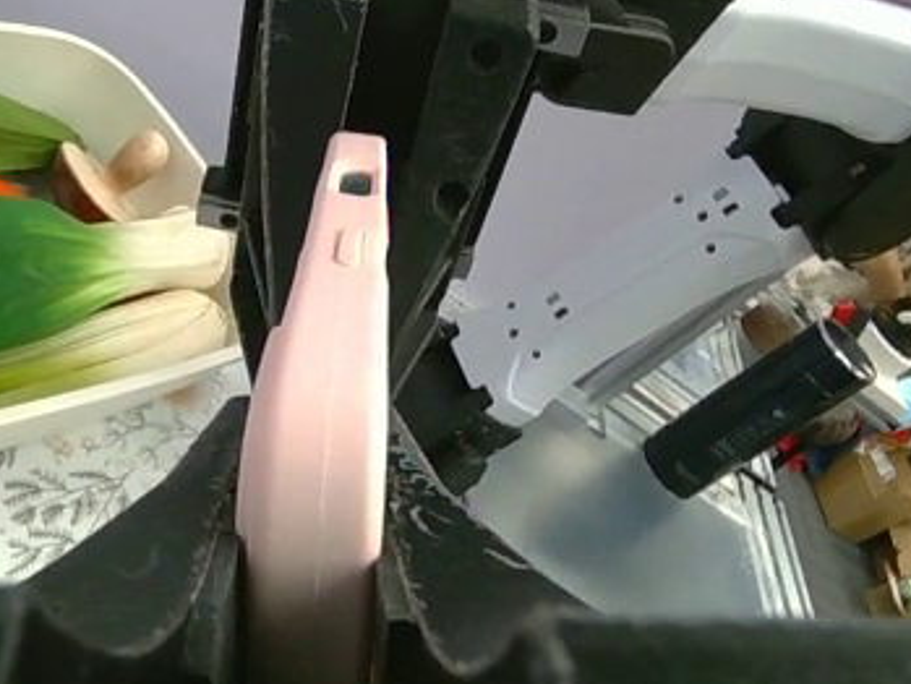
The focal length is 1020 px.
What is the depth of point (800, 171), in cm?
51.5
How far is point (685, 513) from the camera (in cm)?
96.4
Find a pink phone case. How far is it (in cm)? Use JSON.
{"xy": [317, 439], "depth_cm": 9.7}
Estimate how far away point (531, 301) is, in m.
0.589
